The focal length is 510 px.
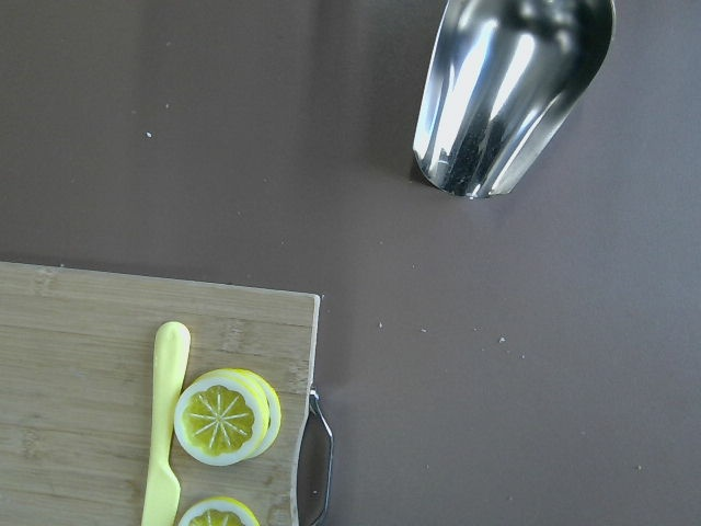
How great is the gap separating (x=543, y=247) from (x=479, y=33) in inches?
5.47

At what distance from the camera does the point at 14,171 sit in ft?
1.165

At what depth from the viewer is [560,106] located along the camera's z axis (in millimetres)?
299

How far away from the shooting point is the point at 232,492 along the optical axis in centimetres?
33.0

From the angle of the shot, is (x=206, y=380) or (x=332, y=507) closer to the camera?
(x=206, y=380)

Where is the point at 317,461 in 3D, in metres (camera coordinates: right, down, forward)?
(-0.023, 0.135, 0.341)

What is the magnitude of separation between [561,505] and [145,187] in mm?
350

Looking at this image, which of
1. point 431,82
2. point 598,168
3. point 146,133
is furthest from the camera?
point 146,133

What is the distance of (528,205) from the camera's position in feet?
1.082

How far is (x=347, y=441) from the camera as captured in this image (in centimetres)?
34.0

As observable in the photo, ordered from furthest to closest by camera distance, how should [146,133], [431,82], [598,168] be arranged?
[146,133] > [598,168] > [431,82]

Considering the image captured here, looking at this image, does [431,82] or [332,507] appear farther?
[332,507]

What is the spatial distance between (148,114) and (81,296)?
0.429ft

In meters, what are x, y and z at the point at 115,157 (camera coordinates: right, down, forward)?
(-0.163, -0.072, 0.350)

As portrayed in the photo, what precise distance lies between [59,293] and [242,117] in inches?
6.66

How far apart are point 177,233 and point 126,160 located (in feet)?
0.205

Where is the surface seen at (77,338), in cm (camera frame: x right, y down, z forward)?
(-18.3, 5.1, 33.6)

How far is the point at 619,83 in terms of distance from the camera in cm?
32.4

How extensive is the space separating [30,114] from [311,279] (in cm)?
23.0

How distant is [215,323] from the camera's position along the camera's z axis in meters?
0.330

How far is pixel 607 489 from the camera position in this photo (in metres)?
0.329

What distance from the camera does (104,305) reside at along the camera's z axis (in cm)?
33.5
